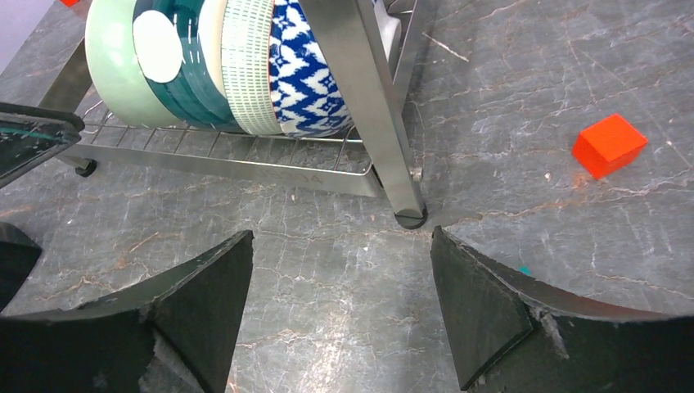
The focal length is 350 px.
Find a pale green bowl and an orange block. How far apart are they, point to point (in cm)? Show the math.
Pale green bowl: at (123, 89), depth ≈ 23.6 cm
Orange block: at (610, 143), depth ≈ 20.8 cm
Offset across the image ≈ 31.0 cm
Depth offset = 23.6 − 20.8 = 2.8 cm
Straight-line distance = √(offset across the image² + depth offset²) = √(31.0² + 2.8²) = 31.1 cm
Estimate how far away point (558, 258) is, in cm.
21.6
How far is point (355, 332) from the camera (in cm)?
23.6
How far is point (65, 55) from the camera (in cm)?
54.5
